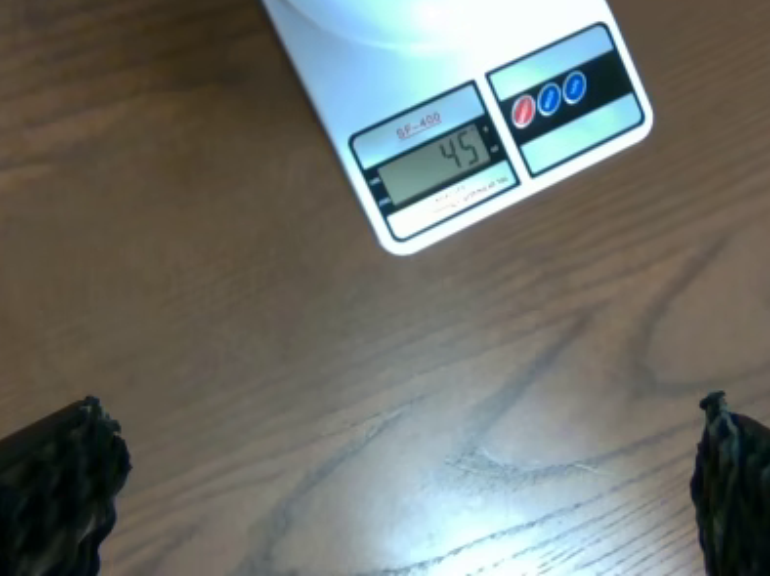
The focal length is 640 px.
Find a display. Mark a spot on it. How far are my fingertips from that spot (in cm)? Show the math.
Where the fingertips would meet: pixel (410, 448), depth ~ 9.5 cm
Display: pixel (446, 157), depth ~ 30.2 cm
Ahead = object depth - fingertip depth = 30.2 - 9.5 = 20.7 cm
Right of the fingertips ~ 1.5 cm
Down from the fingertips ~ -6.6 cm
Total distance = sqrt(ahead**2 + right**2 + down**2) = sqrt(20.7**2 + 1.5**2 + (-6.6)**2) = 21.8 cm
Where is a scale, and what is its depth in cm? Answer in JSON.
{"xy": [473, 84], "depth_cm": 30.4}
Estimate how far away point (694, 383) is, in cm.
32.8
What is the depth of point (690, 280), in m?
0.33
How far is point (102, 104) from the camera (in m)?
0.30
